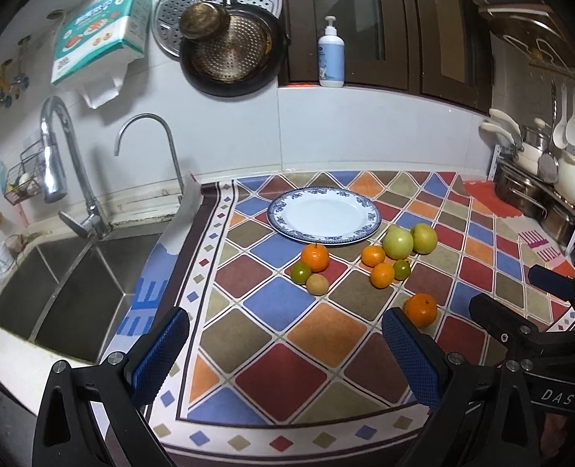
Question: Looking at this photo, what's the depth of the spot at pixel (176,281)? Answer in a sentence.
Answer: It's roughly 12.9 inches from the lens.

Question: How long would a straight line from the spot at pixel (238,199) to the spot at pixel (121,182) be? Tell me briefly.
Answer: Best guess: 13.7 inches.

Question: what depth is the spot at pixel (121,182) at
Tell me briefly.
Answer: 20.4 inches, roughly.

Question: Is the camera more than 24 inches away from the spot at pixel (132,334)?
Answer: no

Question: closer one? the spot at pixel (116,297) / the spot at pixel (238,199)
Tell me briefly.
Answer: Closer: the spot at pixel (116,297)

Question: Check which of the spot at pixel (273,239) and the spot at pixel (368,315) is farther from the camera. Tell me briefly.
Answer: Looks like the spot at pixel (273,239).

